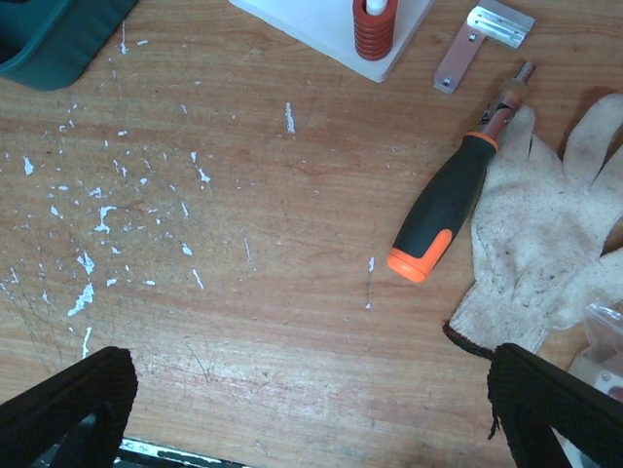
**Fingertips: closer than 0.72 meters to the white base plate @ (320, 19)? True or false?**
true

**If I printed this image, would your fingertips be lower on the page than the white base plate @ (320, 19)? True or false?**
true

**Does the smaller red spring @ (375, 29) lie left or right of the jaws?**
right

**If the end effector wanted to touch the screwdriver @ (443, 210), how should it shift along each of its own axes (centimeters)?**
right: 9.2 centimeters, then down: 3.4 centimeters, then forward: 17.7 centimeters

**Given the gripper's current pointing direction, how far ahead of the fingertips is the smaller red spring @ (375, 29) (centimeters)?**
22.1 centimeters

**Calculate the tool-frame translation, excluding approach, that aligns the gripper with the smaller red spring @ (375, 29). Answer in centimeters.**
right: 4.1 centimeters, then up: 8.0 centimeters

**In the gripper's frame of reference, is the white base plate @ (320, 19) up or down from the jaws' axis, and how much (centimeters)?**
up: 8.9 centimeters

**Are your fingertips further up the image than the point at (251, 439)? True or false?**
true

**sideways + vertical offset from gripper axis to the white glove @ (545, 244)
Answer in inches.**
right: 6.8 inches, then down: 2.4 inches

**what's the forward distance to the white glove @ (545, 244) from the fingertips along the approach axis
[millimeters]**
177 millimeters

